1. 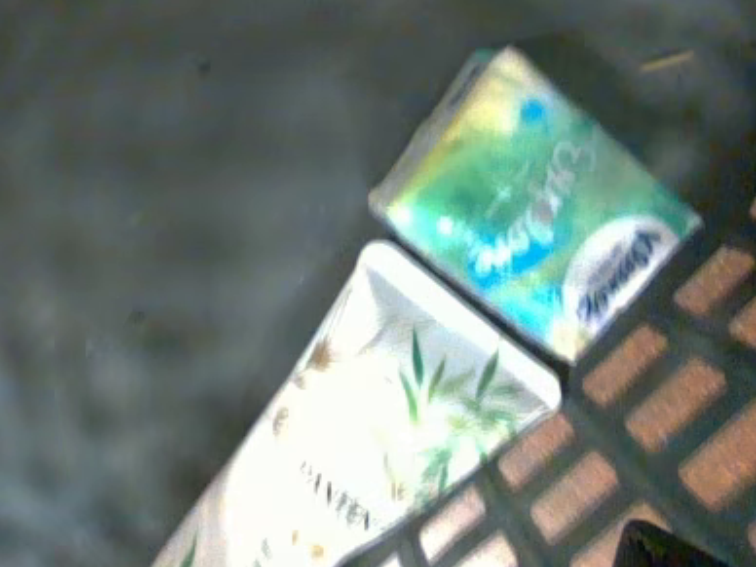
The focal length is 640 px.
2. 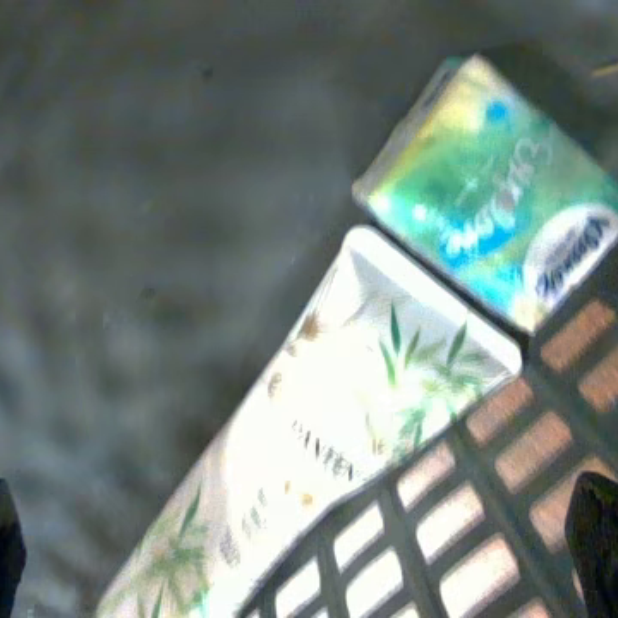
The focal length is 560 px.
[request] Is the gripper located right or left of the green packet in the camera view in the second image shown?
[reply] Left.
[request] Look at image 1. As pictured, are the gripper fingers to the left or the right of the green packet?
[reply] Left.
